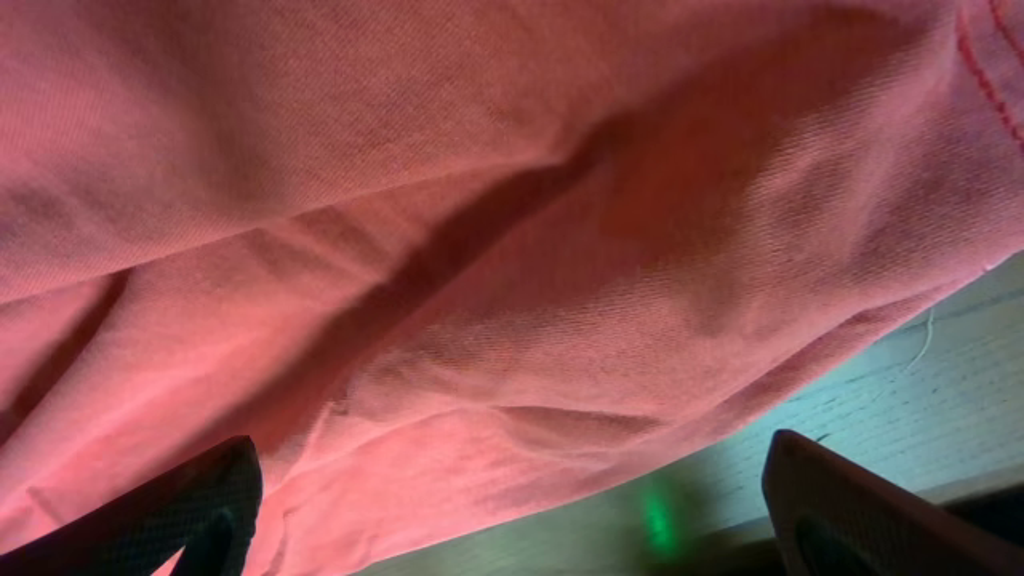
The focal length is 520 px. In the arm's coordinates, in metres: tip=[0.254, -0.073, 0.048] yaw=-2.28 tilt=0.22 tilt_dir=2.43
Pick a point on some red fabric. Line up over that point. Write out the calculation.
Red fabric: pixel (456, 242)
Where the gripper would land: (507, 354)
Offset right in the picture ≈ -0.013 m
Offset up in the picture ≈ 0.012 m
Picture right, in the arm's axes = (cos(yaw), sin(yaw)) = (cos(-2.28), sin(-2.28)) = (-0.651, -0.759)
Picture up, in the arm's axes = (-sin(yaw), cos(yaw)) = (0.759, -0.651)
Move = offset right × picture right + offset up × picture up = -0.013 × (-0.651, -0.759) + 0.012 × (0.759, -0.651) = (0.018, 0.002) m
Target = tip + move = (0.254, -0.073) + (0.018, 0.002) = (0.272, -0.071) m
Length of the move = √(0.018² + 0.002²) = 0.018 m
Already lined up (within 0.02 m)? 0.018 < 0.02, so yes
